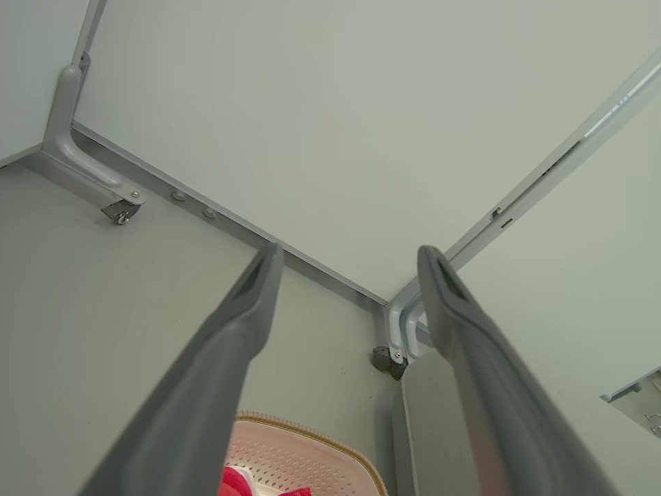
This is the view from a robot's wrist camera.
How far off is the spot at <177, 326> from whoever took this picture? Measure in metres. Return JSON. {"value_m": 0.659}
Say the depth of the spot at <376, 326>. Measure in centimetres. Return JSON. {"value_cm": 104.3}
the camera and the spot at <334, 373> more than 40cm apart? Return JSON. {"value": true}
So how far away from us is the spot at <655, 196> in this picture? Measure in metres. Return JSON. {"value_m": 0.815}
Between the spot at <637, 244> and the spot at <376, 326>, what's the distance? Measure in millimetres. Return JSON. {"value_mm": 774}
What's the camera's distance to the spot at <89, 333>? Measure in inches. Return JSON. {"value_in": 21.9}
